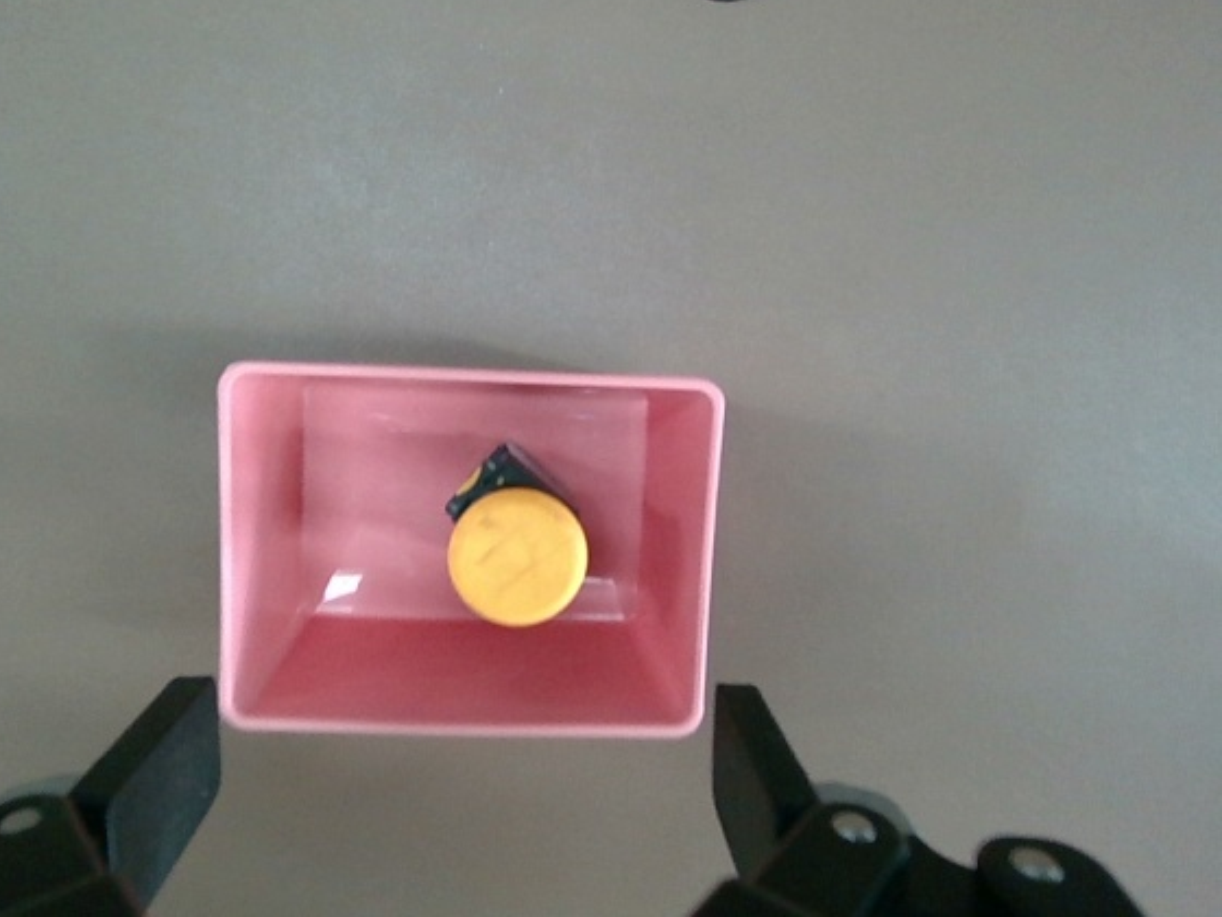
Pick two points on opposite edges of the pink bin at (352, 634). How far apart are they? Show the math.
Real span ≈ 14.0 cm
Edges: (224, 545), (711, 556)
Span in the image = √((711 − 224)² + (556 − 545)²) = 487 px
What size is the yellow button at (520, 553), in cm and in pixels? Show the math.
Real span ≈ 3.8 cm
Edges: (468, 606), (565, 509)
Span in the image = √((565 − 468)² + (606 − 509)²) = 137 px
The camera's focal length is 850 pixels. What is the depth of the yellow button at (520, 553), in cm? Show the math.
Distance from the camera = focal length × real span / span in the image = 850 × 3.8 / 137 = 23.6 cm
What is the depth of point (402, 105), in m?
0.296
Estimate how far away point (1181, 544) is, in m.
0.328
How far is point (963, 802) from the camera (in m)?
0.335
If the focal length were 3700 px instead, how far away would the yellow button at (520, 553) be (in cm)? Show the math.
Distance from the camera = focal length × real span / span in the image = 3700 × 3.8 / 137 = 102.6 cm
